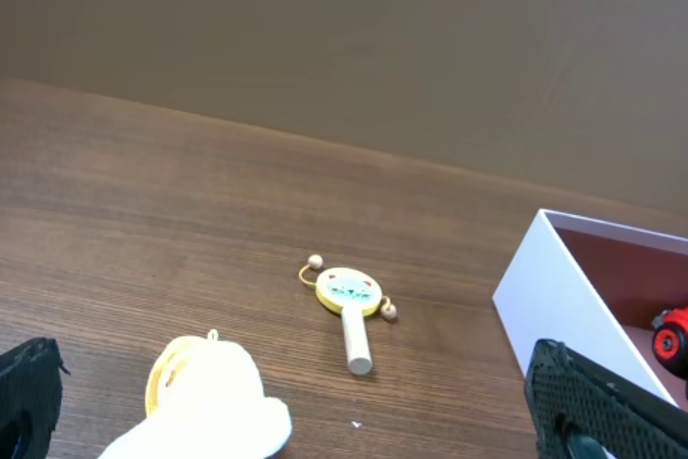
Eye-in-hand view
the wheel at pixel (670, 340) along-axis distance ahead of gripper - 211 mm
the wheel at pixel (670, 340) left/right of gripper - right
